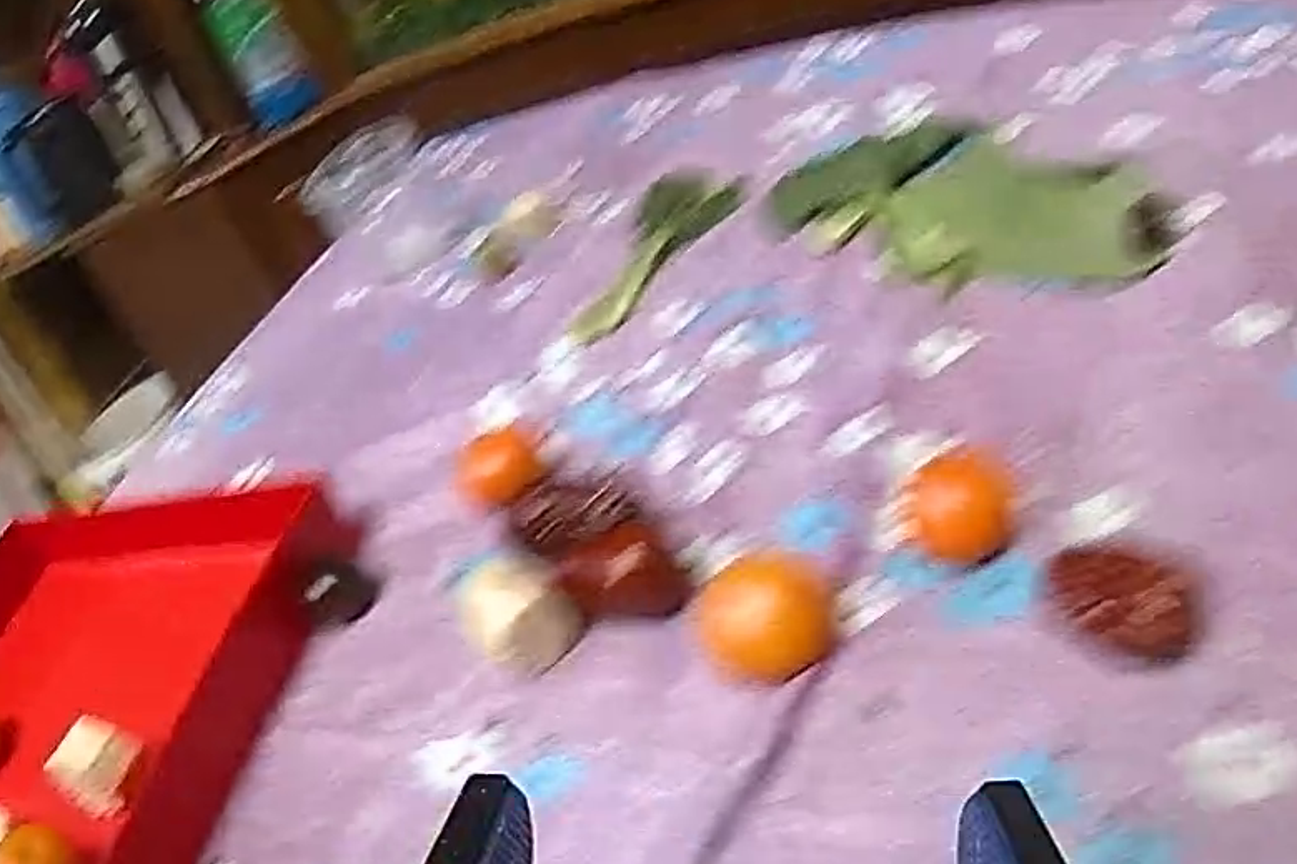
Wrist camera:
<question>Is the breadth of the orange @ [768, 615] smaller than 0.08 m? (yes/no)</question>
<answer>yes</answer>
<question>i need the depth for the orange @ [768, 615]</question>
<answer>about 26.5 cm</answer>
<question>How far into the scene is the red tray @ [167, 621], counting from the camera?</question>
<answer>about 39.4 cm</answer>
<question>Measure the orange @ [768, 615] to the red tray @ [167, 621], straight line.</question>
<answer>about 28.7 cm</answer>
